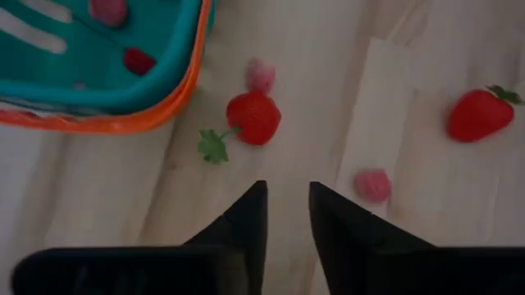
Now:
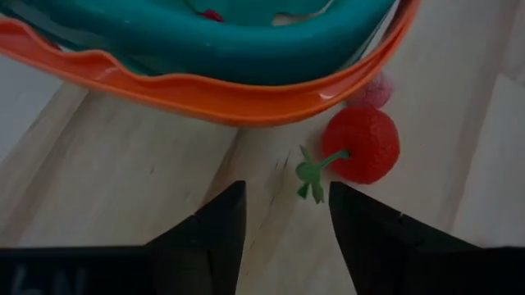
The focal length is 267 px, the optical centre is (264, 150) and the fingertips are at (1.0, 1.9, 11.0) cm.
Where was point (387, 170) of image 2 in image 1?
[273, 132]
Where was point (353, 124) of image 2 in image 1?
[240, 107]
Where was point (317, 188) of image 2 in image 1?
[223, 153]
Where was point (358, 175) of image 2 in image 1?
[252, 140]
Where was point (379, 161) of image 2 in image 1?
[262, 128]
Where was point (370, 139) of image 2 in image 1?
[251, 116]
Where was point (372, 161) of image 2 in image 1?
[258, 129]
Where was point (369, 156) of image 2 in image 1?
[254, 127]
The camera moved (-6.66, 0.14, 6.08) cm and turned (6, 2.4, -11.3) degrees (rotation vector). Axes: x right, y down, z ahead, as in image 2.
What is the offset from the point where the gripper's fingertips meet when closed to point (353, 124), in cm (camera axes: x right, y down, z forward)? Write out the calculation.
Match in image 1: (240, 107)
Lens distortion: small
Without the rotation = (240, 107) rotated by (-6, -2.4, 11.3) degrees = (235, 130)
Parallax in x = 235 − 353 = -118 px
Pixels from centre = 235 − 264 = -29 px
Depth = (focal length × move right − pixels from centre × move ahead) / parallax = (267 × (-6.66) − (-29) × 6.08) / (-118) = (-1778.22 − (-176.32)) / (-118) = -1601.9 / (-118) = 13.6 cm
Right of the camera = (x − centre x) × depth / focal length = (353 − 264) × 13.6 / 267 = 4.5 cm
Down from the camera = (y − centre y) × depth / focal length = (124 − 150) × 13.6 / 267 = -1.3 cm
From the fingertips = (right, down, depth) − fingertips = (4.5, -1.3, 13.6) − (1.0, 1.9, 11.0) = (3.5, -3.2, 2.6) cm
Would closing now pinch that exact spot? no
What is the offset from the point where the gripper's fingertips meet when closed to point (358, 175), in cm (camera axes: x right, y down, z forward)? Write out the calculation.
Match in image 1: (252, 140)
Lens distortion: small
Without the rotation = (252, 140) rotated by (-6, -2.4, 11.3) degrees = (240, 165)
Parallax in x = 240 − 358 = -118 px
Pixels from centre = 240 − 264 = -24 px
Depth = (focal length × move right − pixels from centre × move ahead) / parallax = (267 × (-6.66) − (-24) × 6.08) / (-118) = (-1778.22 − (-145.92)) / (-118) = -1632.3 / (-118) = 13.8 cm
Right of the camera = (x − centre x) × depth / focal length = (358 − 264) × 13.8 / 267 = 4.9 cm
Down from the camera = (y − centre y) × depth / focal length = (175 − 150) × 13.8 / 267 = 1.3 cm
From the fingertips = (right, down, depth) − fingertips = (4.9, 1.3, 13.8) − (1.0, 1.9, 11.0) = (3.9, -0.6, 2.8) cm
Would closing now pinch that exact spot? no
